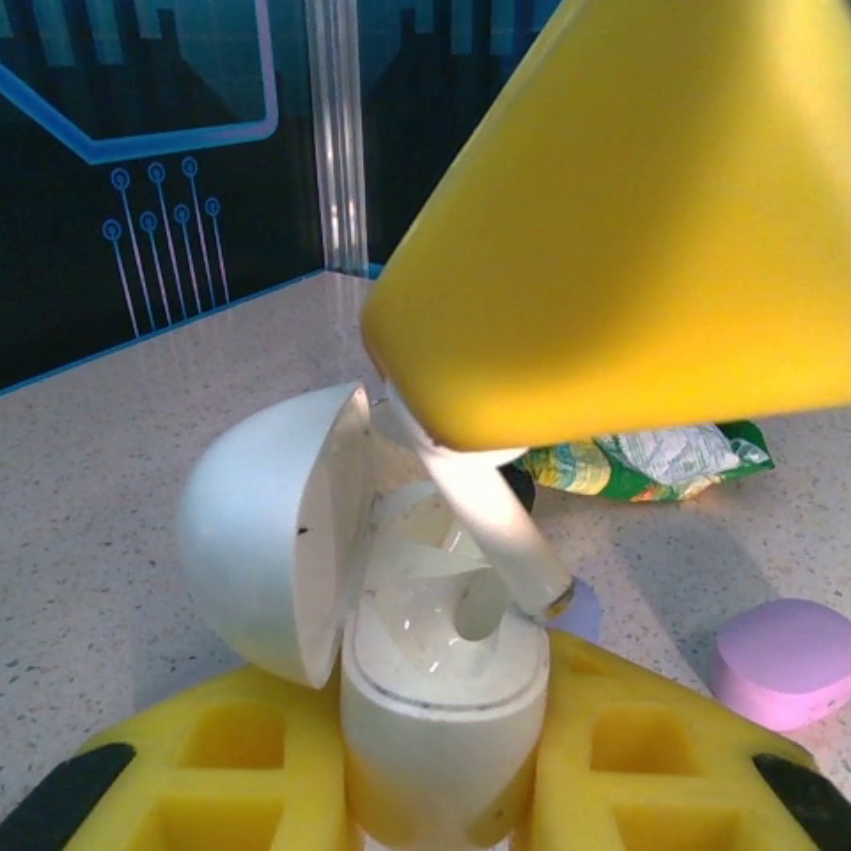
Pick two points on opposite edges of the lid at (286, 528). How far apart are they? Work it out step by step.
Actual size ~ 1.8 cm
Edges: (179, 514), (365, 539)
Size in pixels = sqrt((365 - 179)**2 + (539 - 514)**2) = 188 px
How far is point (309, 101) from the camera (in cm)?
73.6
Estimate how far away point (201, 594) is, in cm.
6.2
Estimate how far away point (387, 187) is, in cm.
77.1
